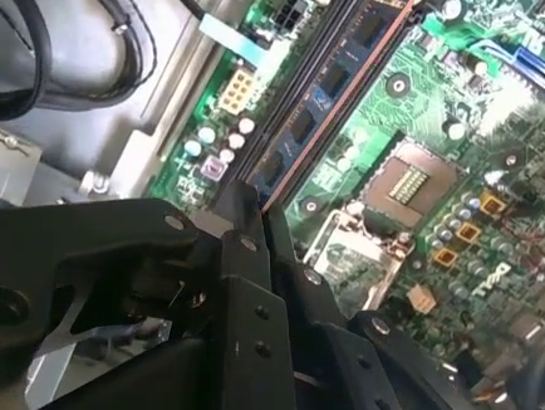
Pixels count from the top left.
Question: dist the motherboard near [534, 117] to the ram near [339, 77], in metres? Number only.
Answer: 0.102

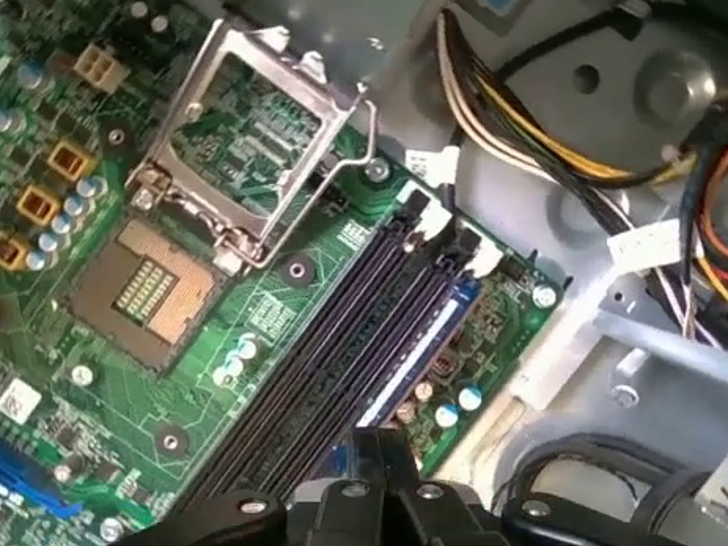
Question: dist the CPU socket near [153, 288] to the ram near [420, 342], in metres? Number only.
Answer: 0.091

